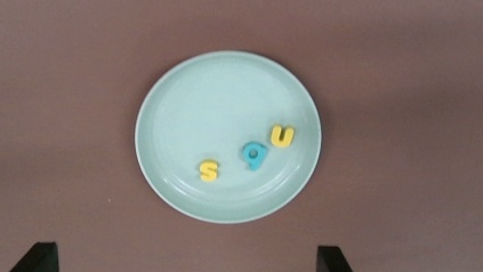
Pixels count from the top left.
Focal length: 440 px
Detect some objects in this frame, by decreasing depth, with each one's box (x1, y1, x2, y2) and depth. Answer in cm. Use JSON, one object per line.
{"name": "yellow letter", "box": [200, 160, 218, 182], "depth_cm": 49.6}
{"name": "blue letter", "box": [242, 142, 268, 171], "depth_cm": 49.5}
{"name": "yellow letter", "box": [271, 125, 295, 147], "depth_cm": 48.8}
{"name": "light green plate", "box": [135, 51, 321, 223], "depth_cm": 48.6}

